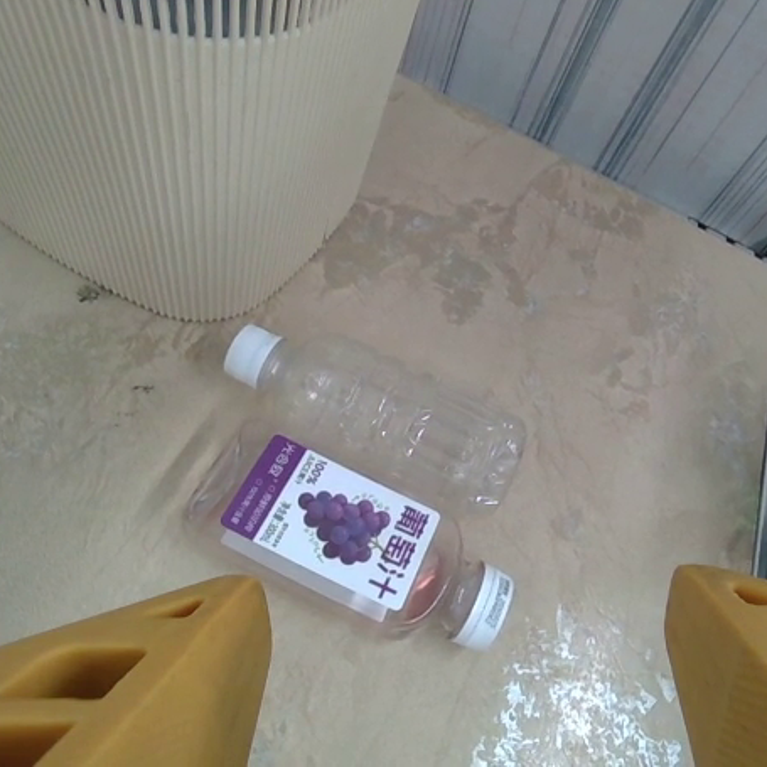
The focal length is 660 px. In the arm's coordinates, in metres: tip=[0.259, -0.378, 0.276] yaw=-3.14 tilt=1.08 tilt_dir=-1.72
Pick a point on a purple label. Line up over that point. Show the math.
Purple label: at (252, 504)
Where the gripper would land: (308, 743)
Gap right in the picture: about -0.042 m
Gap up in the picture: about 0.093 m
Picture right, in the arm's axes = (cos(yaw), sin(yaw)) = (cos(-3.14), sin(-3.14)) = (-1.000, -0.002)
Picture up, in the arm's axes = (-sin(yaw), cos(yaw)) = (0.002, -1.000)
Move = gap right * picture right + gap up * picture up = -0.042 * (-1.000, -0.002) + 0.093 * (0.002, -1.000) = (0.042, -0.093) m
Goal = tip + move = (0.259, -0.378) + (0.042, -0.093) = (0.301, -0.471) m
Distance to move = sqrt(0.042^2 + (-0.093)^2) = 0.102 m
Lined up to begin with (within 0.02 m)? 0.102 >= 0.02, so no
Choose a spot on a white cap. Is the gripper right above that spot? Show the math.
White cap: at (488, 616)
Where the gripper would land: (308, 743)
Gap right in the picture: about 0.074 m
Gap up in the picture: about 0.053 m
Picture right, in the arm's axes = (cos(yaw), sin(yaw)) = (cos(-3.14), sin(-3.14)) = (-1.000, -0.002)
Picture up, in the arm's axes = (-sin(yaw), cos(yaw)) = (0.002, -1.000)
Move = gap right * picture right + gap up * picture up = 0.074 * (-1.000, -0.002) + 0.053 * (0.002, -1.000) = (-0.074, -0.053) m
Goal = tip + move = (0.259, -0.378) + (-0.074, -0.053) = (0.185, -0.431) m
Distance to move = sqrt((-0.074)^2 + (-0.053)^2) = 0.091 m
Lined up (within 0.02 m)? 0.091 >= 0.02, so no
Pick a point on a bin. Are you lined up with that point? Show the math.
Bin: at (166, 118)
Where the gripper would land: (308, 743)
Gap right in the picture: about -0.098 m
Gap up in the picture: about 0.202 m
Picture right, in the arm's axes = (cos(yaw), sin(yaw)) = (cos(-3.14), sin(-3.14)) = (-1.000, -0.002)
Picture up, in the arm's axes = (-sin(yaw), cos(yaw)) = (0.002, -1.000)
Move = gap right * picture right + gap up * picture up = -0.098 * (-1.000, -0.002) + 0.202 * (0.002, -1.000) = (0.098, -0.202) m
Goal = tip + move = (0.259, -0.378) + (0.098, -0.202) = (0.357, -0.580) m
Distance to move = sqrt(0.098^2 + (-0.202)^2) = 0.225 m
Lined up (within 0.02 m)? 0.225 >= 0.02, so no
